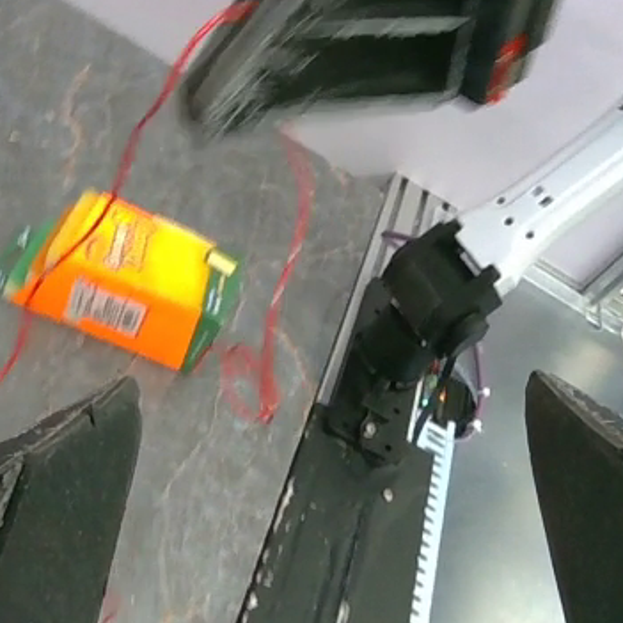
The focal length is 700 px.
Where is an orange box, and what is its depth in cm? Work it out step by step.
Position in the image: (146, 284)
Endpoints: (96, 335), (146, 212)
Size in the image = sqrt((146 - 96)^2 + (335 - 212)^2) = 133 px
Physical size ≈ 9.5 cm
Depth = focal length * physical size / size in the image = 700 * 9.5 / 133 = 50.0 cm
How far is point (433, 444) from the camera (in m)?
0.59
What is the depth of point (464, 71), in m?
0.20
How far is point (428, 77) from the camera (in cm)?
20.4
